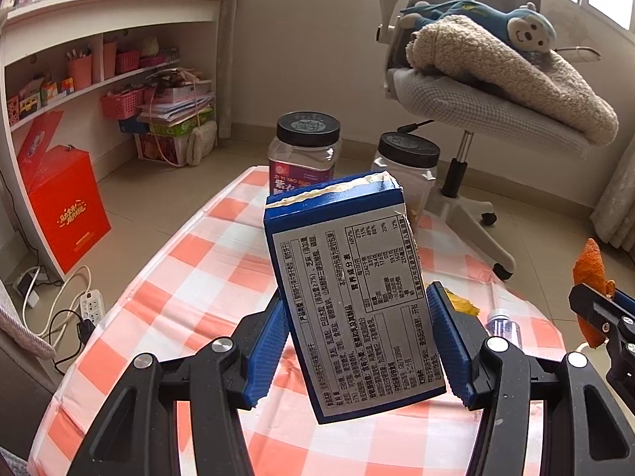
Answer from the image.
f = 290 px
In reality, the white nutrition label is 5.1 cm wide.
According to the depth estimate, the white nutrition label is 10.1 cm from the camera.
